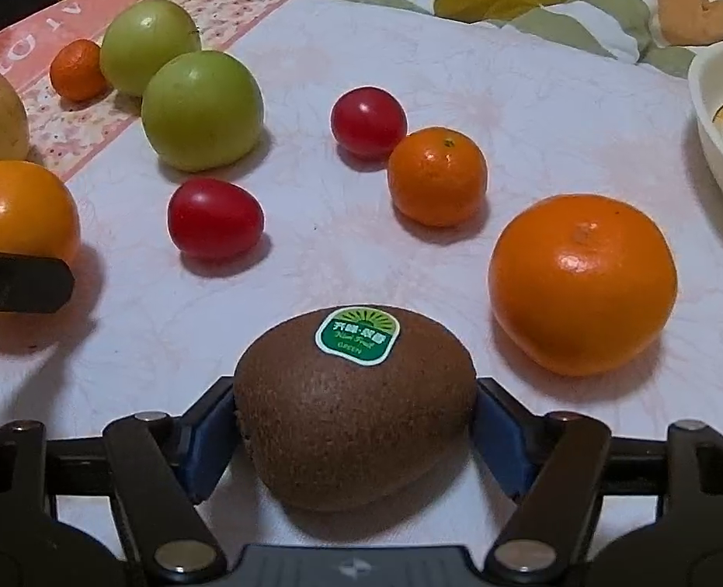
**Question:** Which is at less depth: the spot at pixel (640, 397) or the spot at pixel (387, 21)?
**Answer:** the spot at pixel (640, 397)

**Question:** Compute the norm of the vector from the spot at pixel (179, 281) to the spot at pixel (387, 21). Give it in centimetres.
**Answer:** 21.5 cm

**Question:** For my depth test, please say which of the spot at pixel (254, 526) and the spot at pixel (246, 303) is the farther object.
**Answer:** the spot at pixel (246, 303)

**Question:** What's the depth of the spot at pixel (59, 290) in this frame (centimetres)?
**Answer:** 17.0 cm

**Question:** Quick one: depth of the spot at pixel (179, 281) (centimetres)?
**Answer:** 20.6 cm

**Question:** Depth reading at the spot at pixel (12, 64) (centimetres)?
**Answer:** 32.7 cm

**Question:** Straight-line distance, the spot at pixel (59, 290) to the spot at pixel (640, 397) (centimetres)?
**Answer:** 18.8 cm

